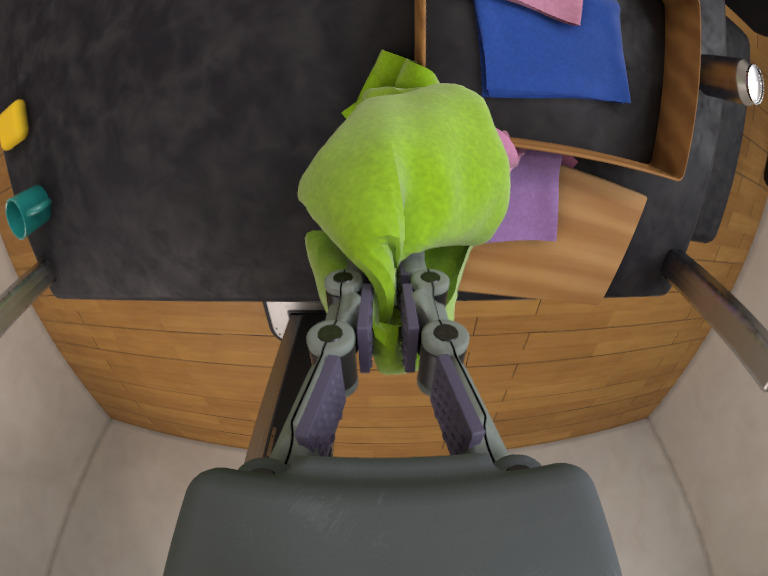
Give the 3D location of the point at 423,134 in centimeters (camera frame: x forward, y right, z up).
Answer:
(12.9, 1.7, 6.8)

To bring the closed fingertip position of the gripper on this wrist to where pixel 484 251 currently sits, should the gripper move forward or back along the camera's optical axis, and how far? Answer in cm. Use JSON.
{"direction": "forward", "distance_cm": 21.6}

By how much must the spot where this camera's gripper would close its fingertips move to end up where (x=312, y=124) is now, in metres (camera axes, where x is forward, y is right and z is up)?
(0.145, -0.073, 0.162)

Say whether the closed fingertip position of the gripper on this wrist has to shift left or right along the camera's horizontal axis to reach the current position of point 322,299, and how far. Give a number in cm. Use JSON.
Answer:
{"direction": "left", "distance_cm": 4.0}

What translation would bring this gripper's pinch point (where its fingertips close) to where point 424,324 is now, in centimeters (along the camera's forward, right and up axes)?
(-3.2, 1.3, -1.4)

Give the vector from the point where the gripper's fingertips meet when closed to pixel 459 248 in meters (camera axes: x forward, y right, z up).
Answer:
(0.052, 0.045, 0.023)

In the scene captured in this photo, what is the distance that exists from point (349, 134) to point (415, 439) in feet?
7.540

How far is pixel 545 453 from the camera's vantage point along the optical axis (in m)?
2.203

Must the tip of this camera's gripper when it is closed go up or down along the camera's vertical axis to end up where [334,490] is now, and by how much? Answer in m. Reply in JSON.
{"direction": "down", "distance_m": 0.034}

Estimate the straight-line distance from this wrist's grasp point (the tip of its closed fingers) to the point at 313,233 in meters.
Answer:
0.111

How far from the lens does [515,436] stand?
7.086 feet

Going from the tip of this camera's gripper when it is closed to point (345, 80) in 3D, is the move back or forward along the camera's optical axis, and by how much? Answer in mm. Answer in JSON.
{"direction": "forward", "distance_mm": 121}

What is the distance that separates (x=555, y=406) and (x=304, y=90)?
2377 millimetres

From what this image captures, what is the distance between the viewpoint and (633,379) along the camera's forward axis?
1860 mm

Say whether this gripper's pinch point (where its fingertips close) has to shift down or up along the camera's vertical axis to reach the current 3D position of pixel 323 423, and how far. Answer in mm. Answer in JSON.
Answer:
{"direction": "down", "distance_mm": 36}

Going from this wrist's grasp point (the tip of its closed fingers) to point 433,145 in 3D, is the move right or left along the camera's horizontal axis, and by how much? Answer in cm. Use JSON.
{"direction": "right", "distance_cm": 2.0}

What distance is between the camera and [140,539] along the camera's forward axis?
1397mm

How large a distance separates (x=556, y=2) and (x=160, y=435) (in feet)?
11.436

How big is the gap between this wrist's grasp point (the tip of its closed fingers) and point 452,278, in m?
0.046

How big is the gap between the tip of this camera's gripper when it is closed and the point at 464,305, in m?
1.343
